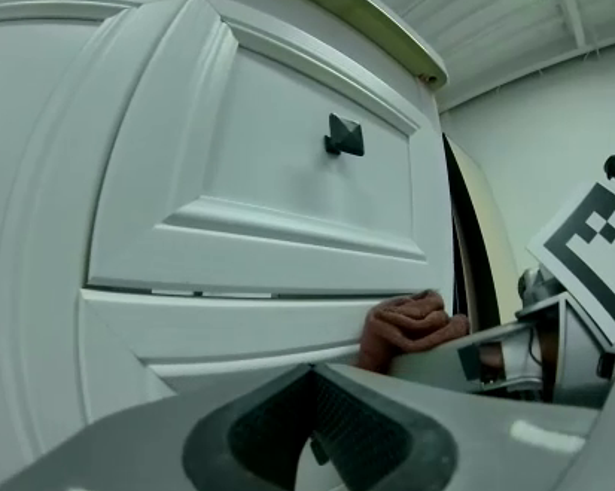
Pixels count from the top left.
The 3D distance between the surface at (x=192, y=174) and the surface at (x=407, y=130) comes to 9.0 inches.
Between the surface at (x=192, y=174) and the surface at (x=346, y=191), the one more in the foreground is the surface at (x=192, y=174).
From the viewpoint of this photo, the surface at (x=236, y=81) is 5.1 inches away.
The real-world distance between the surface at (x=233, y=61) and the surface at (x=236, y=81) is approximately 0.7 inches.
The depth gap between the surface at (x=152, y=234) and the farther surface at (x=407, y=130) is 5.1 inches.
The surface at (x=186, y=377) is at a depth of 3.7 inches.
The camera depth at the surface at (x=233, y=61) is 5.0 inches.
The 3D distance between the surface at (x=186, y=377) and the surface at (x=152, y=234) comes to 2.9 inches.
